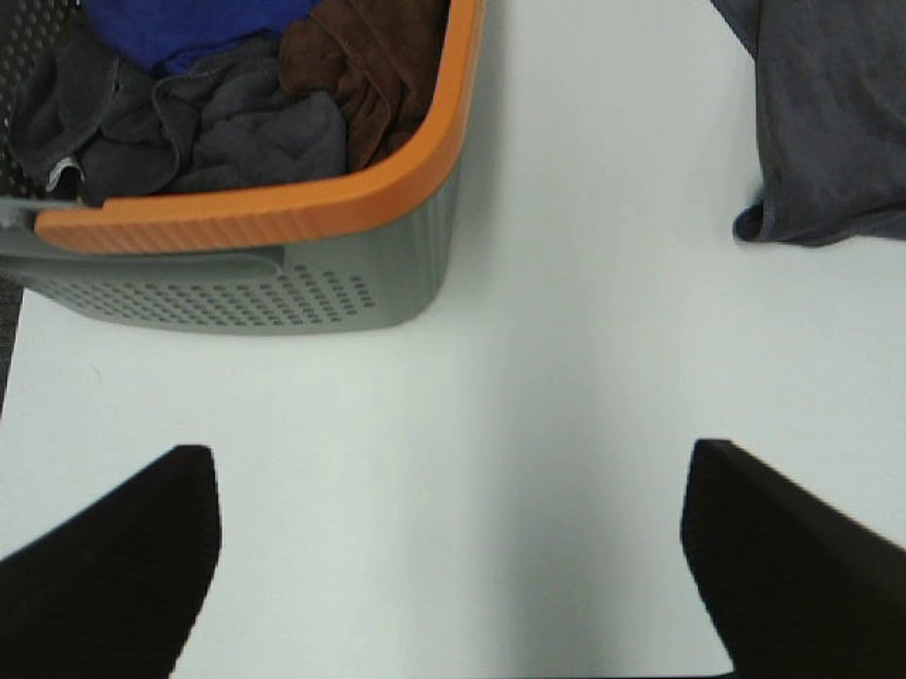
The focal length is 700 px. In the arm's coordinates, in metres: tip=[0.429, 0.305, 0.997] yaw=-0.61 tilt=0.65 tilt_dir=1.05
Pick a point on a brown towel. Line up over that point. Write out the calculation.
Brown towel: pixel (370, 53)
Where the gripper would land: (468, 506)
Gap right in the image ≈ -0.054 m
Gap up in the image ≈ 0.236 m
Image right, in the arm's axes = (cos(yaw), sin(yaw)) = (cos(-0.61), sin(-0.61)) = (0.820, -0.573)
Image up, in the arm's axes = (-sin(yaw), cos(yaw)) = (0.573, 0.820)
Move = gap right · image right + gap up · image up = -0.054 · (0.820, -0.573) + 0.236 · (0.573, 0.820) = (0.091, 0.224) m
Target = tip + move = (0.429, 0.305) + (0.091, 0.224) = (0.520, 0.529) m
Distance to move = √(0.091² + 0.224²) = 0.242 m
Already lined up (within 0.02 m)? 0.242 ≥ 0.02, so no
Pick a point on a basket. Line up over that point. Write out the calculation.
Basket: pixel (344, 253)
Where the gripper would land: (468, 506)
Gap right in the image ≈ -0.048 m
Gap up in the image ≈ 0.093 m
Image right, in the arm's axes = (cos(yaw), sin(yaw)) = (cos(-0.61), sin(-0.61)) = (0.820, -0.573)
Image up, in the arm's axes = (-sin(yaw), cos(yaw)) = (0.573, 0.820)
Move = gap right · image right + gap up · image up = -0.048 · (0.820, -0.573) + 0.093 · (0.573, 0.820) = (0.014, 0.104) m
Target = tip + move = (0.429, 0.305) + (0.014, 0.104) = (0.443, 0.409) m
Distance to move = √(0.014² + 0.104²) = 0.105 m
Already lined up (within 0.02 m)? 0.105 ≥ 0.02, so no
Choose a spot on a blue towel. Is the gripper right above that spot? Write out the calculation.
Blue towel: pixel (162, 36)
Where the gripper would land: (468, 506)
Gap right in the image ≈ -0.171 m
Gap up in the image ≈ 0.250 m
Image right, in the arm's axes = (cos(yaw), sin(yaw)) = (cos(-0.61), sin(-0.61)) = (0.820, -0.573)
Image up, in the arm's axes = (-sin(yaw), cos(yaw)) = (0.573, 0.820)
Move = gap right · image right + gap up · image up = -0.171 · (0.820, -0.573) + 0.250 · (0.573, 0.820) = (0.003, 0.303) m
Target = tip + move = (0.429, 0.305) + (0.003, 0.303) = (0.432, 0.608) m
Distance to move = √(0.003² + 0.303²) = 0.303 m
Lined up (within 0.02 m)? 0.303 ≥ 0.02, so no
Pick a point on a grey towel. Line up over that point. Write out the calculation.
Grey towel: pixel (213, 128)
Where the gripper would land: (468, 506)
Gap right in the image ≈ -0.132 m
Gap up in the image ≈ 0.185 m
Image right, in the arm's axes = (cos(yaw), sin(yaw)) = (cos(-0.61), sin(-0.61)) = (0.820, -0.573)
Image up, in the arm's axes = (-sin(yaw), cos(yaw)) = (0.573, 0.820)
Move = gap right · image right + gap up · image up = -0.132 · (0.820, -0.573) + 0.185 · (0.573, 0.820) = (-0.002, 0.227) m
Target = tip + move = (0.429, 0.305) + (-0.002, 0.227) = (0.427, 0.532) m
Distance to move = √((-0.002)² + 0.227²) = 0.227 m
Already lined up (within 0.02 m)? 0.227 ≥ 0.02, so no
